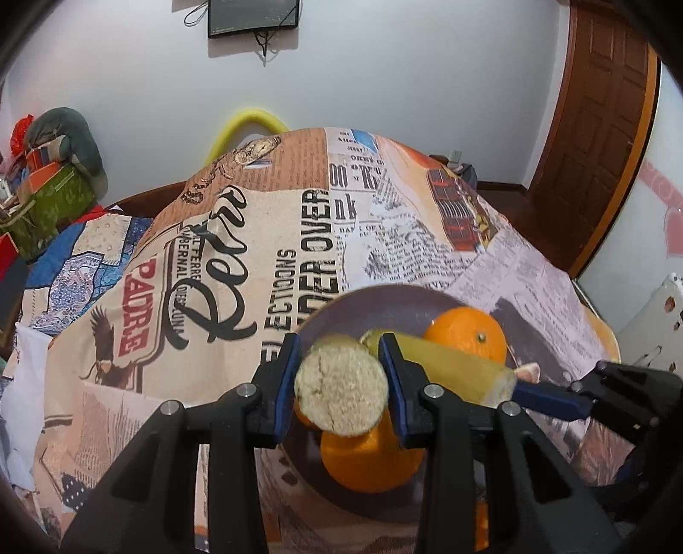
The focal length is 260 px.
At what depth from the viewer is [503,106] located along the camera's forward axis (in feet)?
4.093

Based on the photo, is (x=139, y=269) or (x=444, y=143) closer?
(x=139, y=269)

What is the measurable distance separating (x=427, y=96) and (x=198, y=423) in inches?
63.44

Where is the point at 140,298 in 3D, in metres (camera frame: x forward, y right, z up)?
(0.217, -0.212, -0.023)

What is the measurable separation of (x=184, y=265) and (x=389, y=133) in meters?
1.379

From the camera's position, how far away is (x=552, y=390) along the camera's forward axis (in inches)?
3.83

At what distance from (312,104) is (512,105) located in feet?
4.520

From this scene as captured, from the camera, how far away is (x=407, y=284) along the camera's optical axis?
0.745 ft

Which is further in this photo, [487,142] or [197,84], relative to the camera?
[487,142]

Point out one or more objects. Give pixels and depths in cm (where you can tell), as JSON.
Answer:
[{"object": "dark round plate", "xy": [383, 302], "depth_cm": 22.0}, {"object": "wooden door", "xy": [598, 127]}, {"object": "newspaper-print cloth", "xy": [264, 238], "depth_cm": 33.4}]

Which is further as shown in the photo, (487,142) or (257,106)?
(487,142)

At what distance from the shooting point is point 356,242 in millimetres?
337

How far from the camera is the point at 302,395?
0.280 ft

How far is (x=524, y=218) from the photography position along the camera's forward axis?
1.581 m

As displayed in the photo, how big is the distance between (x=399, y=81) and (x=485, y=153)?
34.46 inches

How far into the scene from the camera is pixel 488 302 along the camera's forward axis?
0.243m

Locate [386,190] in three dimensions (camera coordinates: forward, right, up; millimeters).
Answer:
(424, 76, 146)

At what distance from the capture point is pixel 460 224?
0.358 metres
